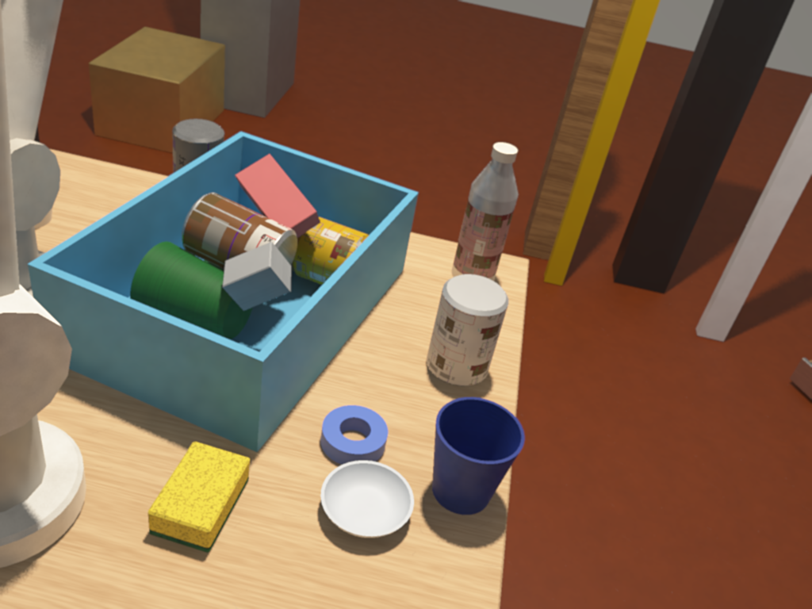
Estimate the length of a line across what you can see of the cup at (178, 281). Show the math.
Real span ≈ 12.9 cm
Edge pixels: (138, 265), (251, 312)
Span in pixels = √((251 − 138)² + (312 − 265)²) = 122 px
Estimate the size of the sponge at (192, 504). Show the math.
Real span ≈ 9.0 cm
Edge pixels: (173, 541), (222, 450)
Span in pixels = √((222 − 173)² + (541 − 450)²) = 103 px
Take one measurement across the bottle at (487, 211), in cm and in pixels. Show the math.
Real span ≈ 6.0 cm
Edge pixels: (466, 206), (511, 217)
Span in pixels = √((511 − 466)² + (217 − 206)²) = 46 px
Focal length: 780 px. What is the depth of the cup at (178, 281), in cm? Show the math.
Distance from the camera = focal length × real span ÷ span in pixels = 780 × 12.9 ÷ 122 = 82.5 cm
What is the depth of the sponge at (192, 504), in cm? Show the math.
Distance from the camera = focal length × real span ÷ span in pixels = 780 × 9.0 ÷ 103 = 68.2 cm
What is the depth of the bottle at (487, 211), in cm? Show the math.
Distance from the camera = focal length × real span ÷ span in pixels = 780 × 6.0 ÷ 46 = 101.7 cm
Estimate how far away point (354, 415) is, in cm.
80.1
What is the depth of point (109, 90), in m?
2.690
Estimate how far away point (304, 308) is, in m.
0.765
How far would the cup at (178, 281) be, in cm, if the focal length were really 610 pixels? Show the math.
Distance from the camera = focal length × real span ÷ span in pixels = 610 × 12.9 ÷ 122 = 64.5 cm
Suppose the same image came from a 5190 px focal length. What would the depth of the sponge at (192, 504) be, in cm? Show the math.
Distance from the camera = focal length × real span ÷ span in pixels = 5190 × 9.0 ÷ 103 = 453.5 cm
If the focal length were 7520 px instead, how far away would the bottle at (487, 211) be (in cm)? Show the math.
Distance from the camera = focal length × real span ÷ span in pixels = 7520 × 6.0 ÷ 46 = 980.9 cm
